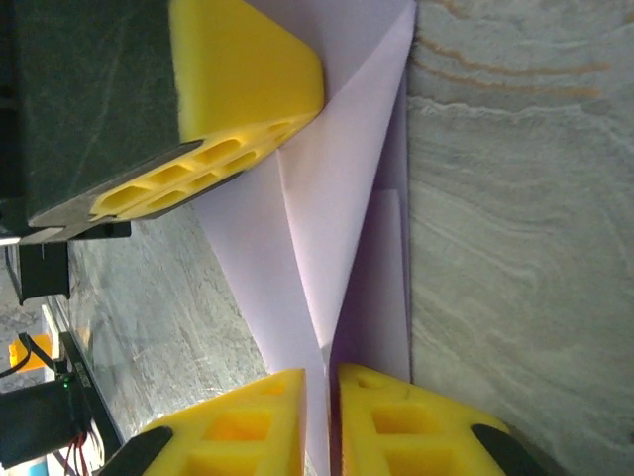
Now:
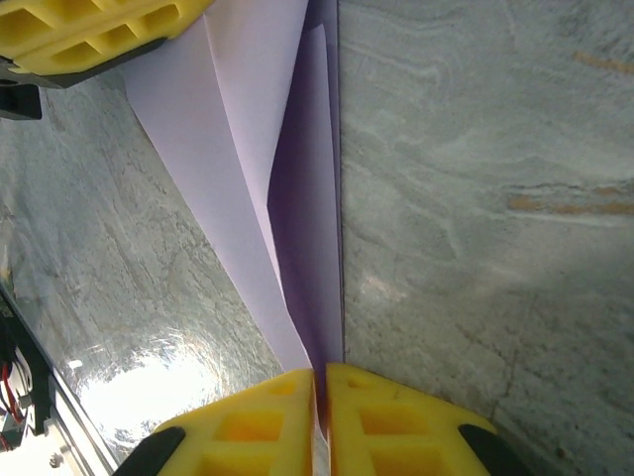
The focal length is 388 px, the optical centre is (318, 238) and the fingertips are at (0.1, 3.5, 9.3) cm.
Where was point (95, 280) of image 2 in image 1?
[168, 376]
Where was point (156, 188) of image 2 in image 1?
[231, 310]
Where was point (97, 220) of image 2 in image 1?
[173, 322]
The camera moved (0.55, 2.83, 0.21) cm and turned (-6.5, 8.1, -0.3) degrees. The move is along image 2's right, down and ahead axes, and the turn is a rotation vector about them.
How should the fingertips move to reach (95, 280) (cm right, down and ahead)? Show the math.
In image 1: (168, 376)
Lens distortion: small
Without the rotation = (168, 376) rotated by (6.5, -8.1, 0.3) degrees = (107, 335)
Disparity in y = 335 - 280 = 55 px
Pixels from centre = 335 - 238 = 97 px
Depth = (focal length × move down - pixels from centre × move ahead) / disparity = (388 × 2.83 - 97 × 0.21) / 55 = (1098.04 - 20.37) / 55 = 1077.67 / 55 = 19.6 cm
Right of the camera = (x - centre x) × depth / focal length = (95 - 318) × 19.6 / 388 = -11.3 cm
Down from the camera = (y - centre y) × depth / focal length = (280 - 238) × 19.6 / 388 = 2.1 cm
From the fingertips = (right, down, depth) - fingertips = (-11.3, 2.1, 19.6) - (0.1, 3.5, 9.3) = (-11.4, -1.4, 10.3) cm
Between the fingers? no
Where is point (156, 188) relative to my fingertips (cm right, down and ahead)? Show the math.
In image 1: (231, 310)
Lens distortion: small
Without the rotation = (231, 310) rotated by (6.5, -8.1, 0.3) degrees = (173, 267)
Disparity in y = 267 - 188 = 79 px
Pixels from centre = 267 - 238 = 29 px
Depth = (focal length × move down - pixels from centre × move ahead) / disparity = (388 × 2.83 - 29 × 0.21) / 79 = (1098.04 - 6.09) / 79 = 1091.95 / 79 = 13.8 cm
Right of the camera = (x - centre x) × depth / focal length = (156 - 318) × 13.8 / 388 = -5.8 cm
Down from the camera = (y - centre y) × depth / focal length = (188 - 238) × 13.8 / 388 = -1.8 cm
From the fingertips = (right, down, depth) - fingertips = (-5.8, -1.8, 13.8) - (0.1, 3.5, 9.3) = (-5.9, -5.3, 4.5) cm
Between the fingers? no
